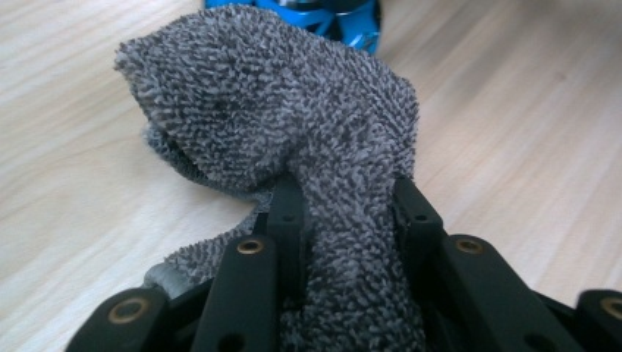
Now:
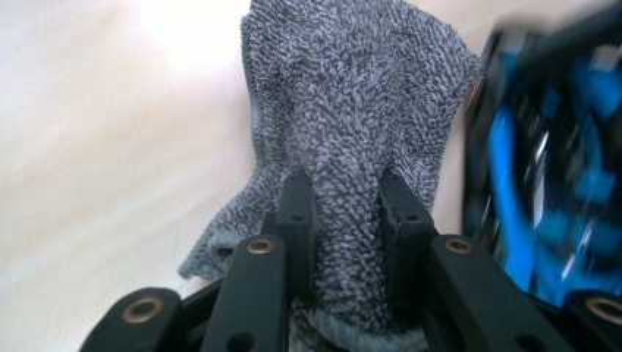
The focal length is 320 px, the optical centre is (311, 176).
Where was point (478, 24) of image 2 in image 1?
out of view
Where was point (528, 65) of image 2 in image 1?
moved
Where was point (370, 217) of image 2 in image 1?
moved
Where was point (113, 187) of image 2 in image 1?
out of view
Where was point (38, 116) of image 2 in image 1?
out of view
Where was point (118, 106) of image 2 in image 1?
out of view
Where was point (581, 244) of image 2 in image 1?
out of view
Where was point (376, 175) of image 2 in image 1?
moved
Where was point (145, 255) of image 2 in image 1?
out of view
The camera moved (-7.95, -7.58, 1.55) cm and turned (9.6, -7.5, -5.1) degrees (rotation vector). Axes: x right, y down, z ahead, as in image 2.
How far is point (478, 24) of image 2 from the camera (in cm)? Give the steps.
In image 1: out of view, so can't triangulate
Depth ≈ 20.2 cm
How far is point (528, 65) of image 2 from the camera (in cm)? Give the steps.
In image 1: it moved, so can't triangulate
Depth ≈ 13.2 cm
